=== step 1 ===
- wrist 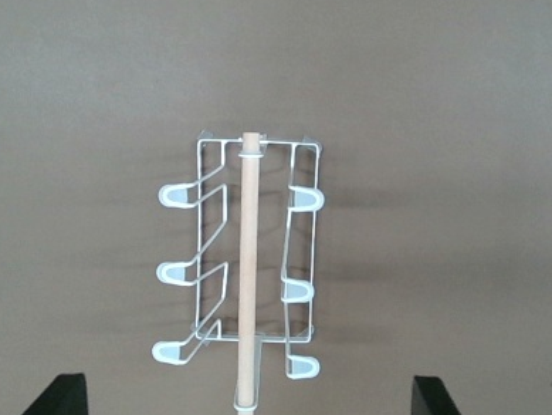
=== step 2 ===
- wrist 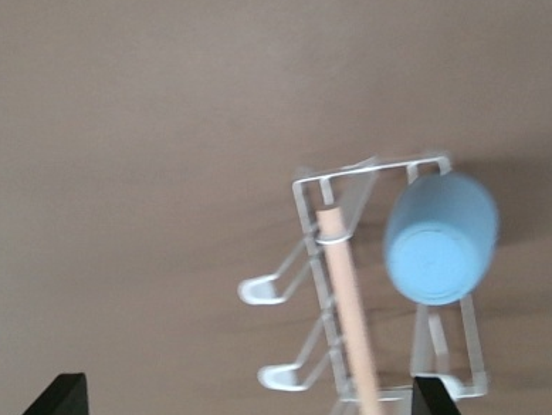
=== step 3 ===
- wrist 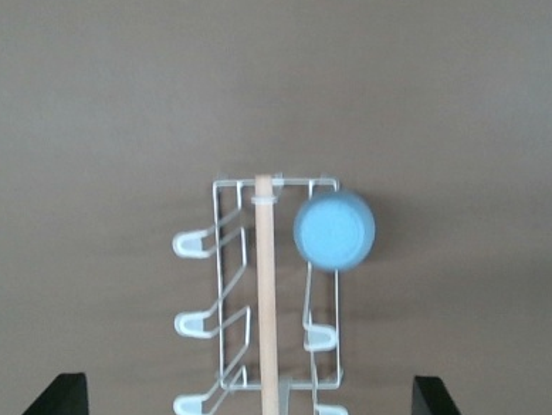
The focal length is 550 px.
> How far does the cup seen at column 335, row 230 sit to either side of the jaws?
0.051 m right or so.
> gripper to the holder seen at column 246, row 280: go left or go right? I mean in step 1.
The answer is left.
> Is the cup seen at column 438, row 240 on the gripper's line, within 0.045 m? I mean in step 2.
Nope.
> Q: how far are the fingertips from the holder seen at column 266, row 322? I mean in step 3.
My estimate: 0.271 m.
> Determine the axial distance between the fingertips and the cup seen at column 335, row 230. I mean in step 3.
Roughly 0.278 m.
